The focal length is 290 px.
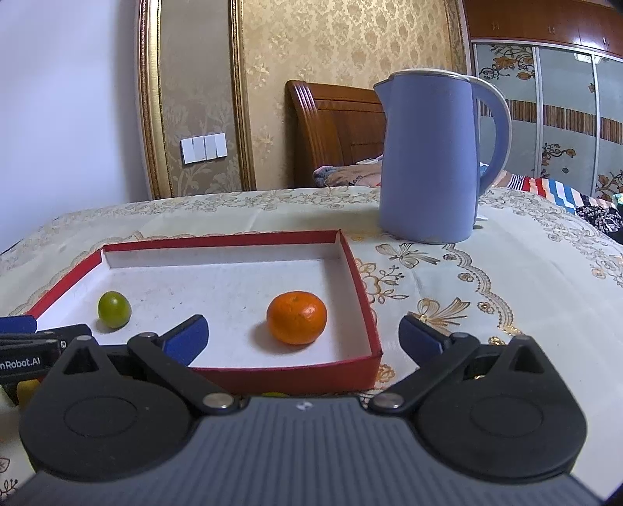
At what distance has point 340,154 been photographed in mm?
1289

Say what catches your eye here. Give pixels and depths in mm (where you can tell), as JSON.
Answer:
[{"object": "red-rimmed white tray", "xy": [298, 272], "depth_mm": 307}, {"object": "blue kettle", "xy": [432, 156], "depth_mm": 329}, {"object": "orange mandarin", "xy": [297, 318], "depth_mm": 197}, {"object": "green fruit", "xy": [114, 310], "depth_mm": 217}, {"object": "yellow fruit", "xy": [26, 389]}]

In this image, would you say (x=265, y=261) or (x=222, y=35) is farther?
(x=222, y=35)

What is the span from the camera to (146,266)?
1.089 feet

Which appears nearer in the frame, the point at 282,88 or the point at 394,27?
the point at 282,88

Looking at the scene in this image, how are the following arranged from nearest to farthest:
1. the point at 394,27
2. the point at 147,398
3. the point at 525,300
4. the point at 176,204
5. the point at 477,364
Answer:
the point at 147,398, the point at 477,364, the point at 525,300, the point at 176,204, the point at 394,27

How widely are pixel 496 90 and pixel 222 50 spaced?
97.1cm

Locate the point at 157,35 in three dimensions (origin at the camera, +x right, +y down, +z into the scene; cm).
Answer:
(-49.7, -72.4, 70.2)

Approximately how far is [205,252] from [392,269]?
0.214m

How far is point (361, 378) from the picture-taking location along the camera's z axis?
16.0cm

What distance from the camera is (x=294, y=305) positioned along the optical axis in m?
0.203

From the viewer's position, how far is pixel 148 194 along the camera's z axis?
95.7 cm

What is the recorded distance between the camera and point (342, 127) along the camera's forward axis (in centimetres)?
129.5

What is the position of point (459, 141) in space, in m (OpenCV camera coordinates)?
(0.200, -0.135, 0.316)

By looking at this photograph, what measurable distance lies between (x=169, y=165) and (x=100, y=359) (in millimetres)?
983

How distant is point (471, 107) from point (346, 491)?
41.5 centimetres

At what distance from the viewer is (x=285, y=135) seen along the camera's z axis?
48.30 inches

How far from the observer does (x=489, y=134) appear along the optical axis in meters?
2.757
